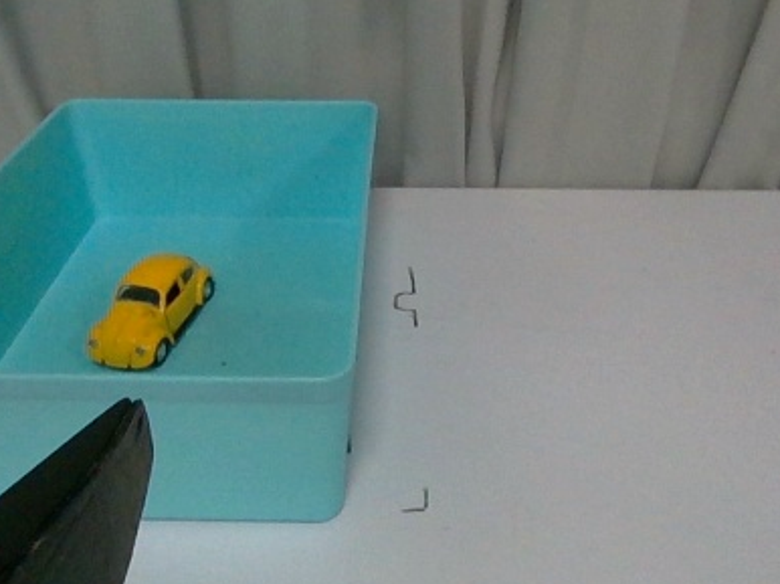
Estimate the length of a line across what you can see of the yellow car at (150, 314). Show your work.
Actual size ≈ 4.5 cm
Edges: (118, 292), (179, 335)
Size in pixels = √((179 - 118)² + (335 - 292)²) = 75 px
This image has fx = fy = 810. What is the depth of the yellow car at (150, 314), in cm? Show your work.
Distance from the camera = focal length · actual size / size in pixels = 810 · 4.5 / 75 = 48.6 cm
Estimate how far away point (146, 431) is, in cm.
9.8
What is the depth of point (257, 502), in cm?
38.4
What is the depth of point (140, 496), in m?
0.095
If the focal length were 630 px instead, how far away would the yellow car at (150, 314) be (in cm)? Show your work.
Distance from the camera = focal length · actual size / size in pixels = 630 · 4.5 / 75 = 37.8 cm
